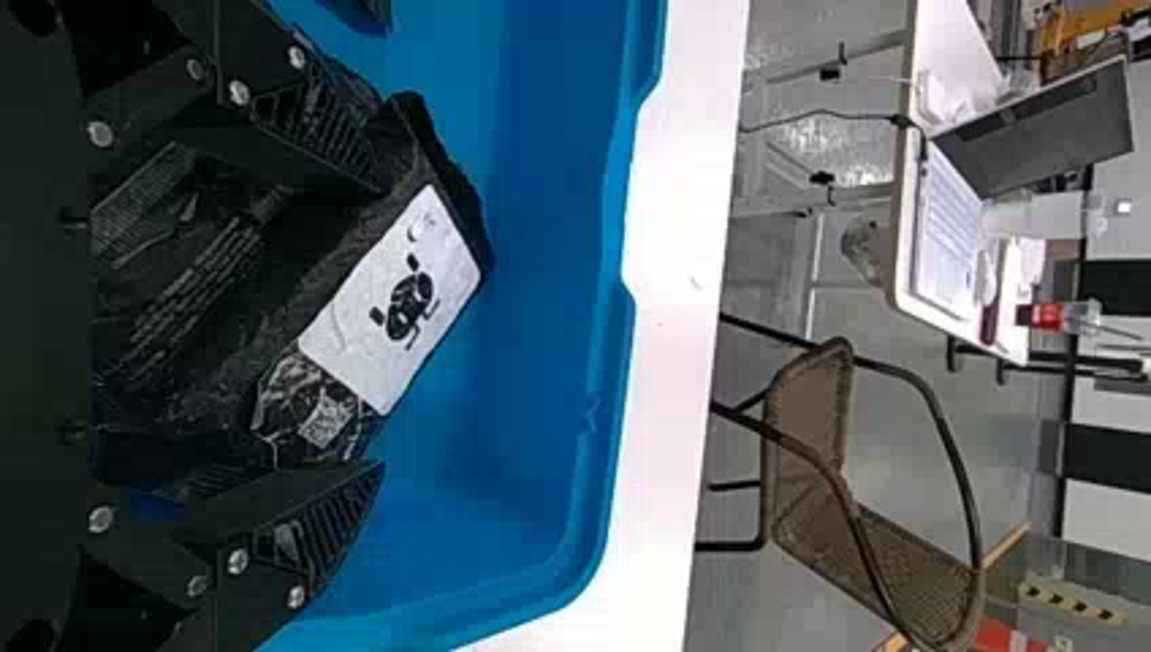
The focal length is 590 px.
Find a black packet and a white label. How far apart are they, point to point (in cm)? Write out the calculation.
Black packet: at (253, 273), depth ≈ 16.6 cm
White label: at (373, 335), depth ≈ 18.5 cm
Gap in the image plane ≈ 3.3 cm
Depth gap = 18.5 - 16.6 = 1.9 cm
Total distance = √(gap in the image plane² + depth gap²) = √(3.3² + 1.9²) = 3.8 cm
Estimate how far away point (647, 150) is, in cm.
36.0
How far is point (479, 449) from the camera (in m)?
0.261
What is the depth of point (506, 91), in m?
0.268
